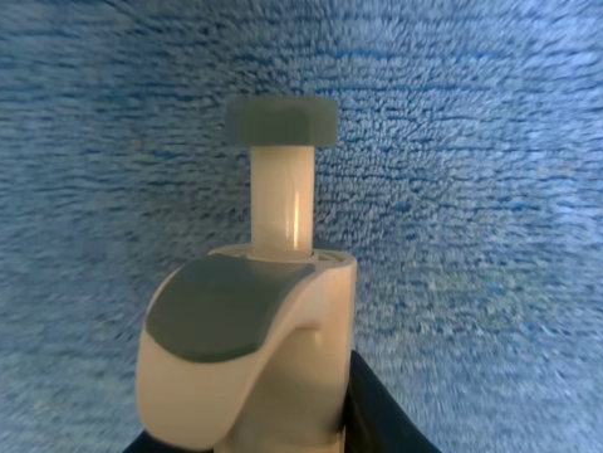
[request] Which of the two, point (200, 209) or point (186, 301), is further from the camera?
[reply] The more distant is point (200, 209).
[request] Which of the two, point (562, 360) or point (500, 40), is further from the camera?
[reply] The more distant is point (562, 360).
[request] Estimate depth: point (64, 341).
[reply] It's 13.7 cm away.
